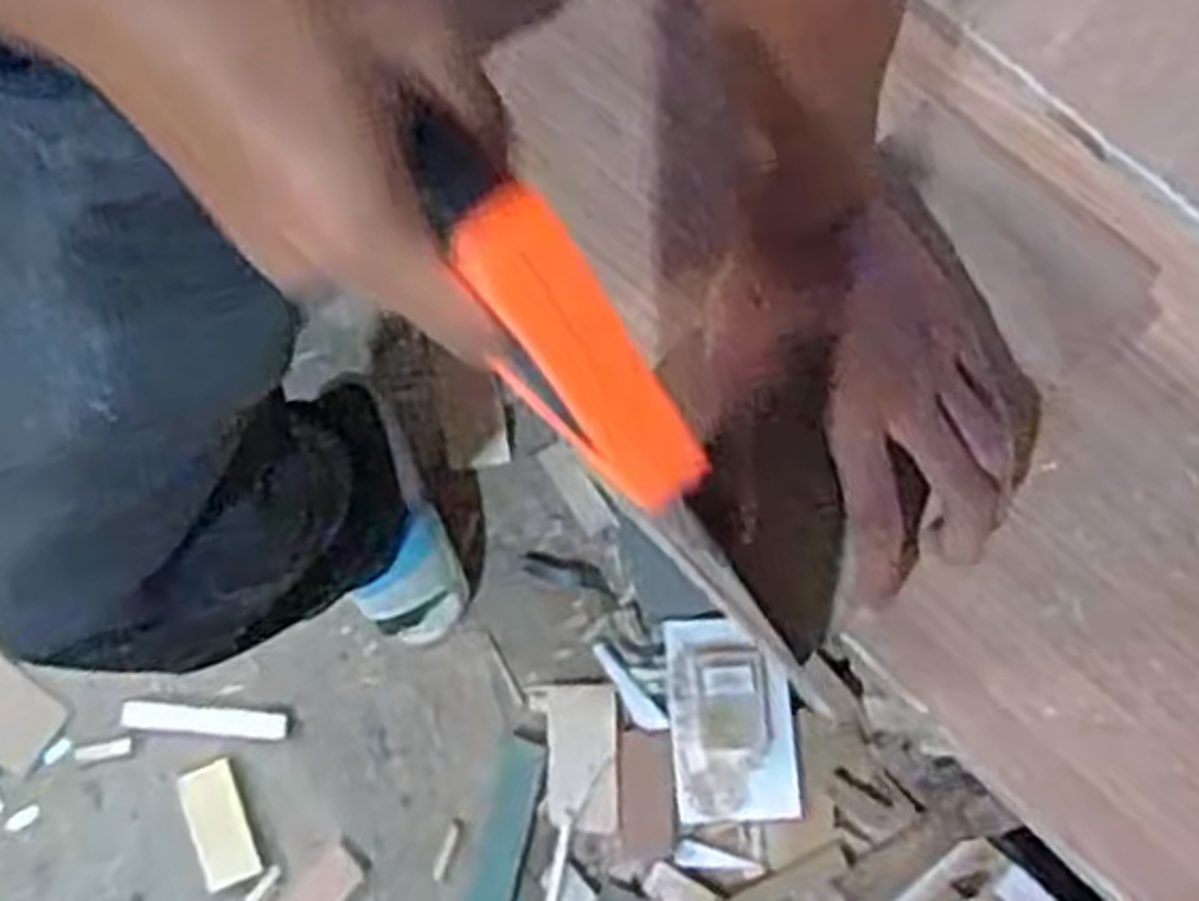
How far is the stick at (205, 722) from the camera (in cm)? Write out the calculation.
Edges: (119, 713), (291, 728)
Real span ≈ 15.6 cm
Apparent span = √((291 - 119)² + (728 - 713)²) = 173 px
Focal length ≈ 1390 px
Distance = focal length · real span / apparent span = 1390 · 15.6 / 173 = 125.3 cm
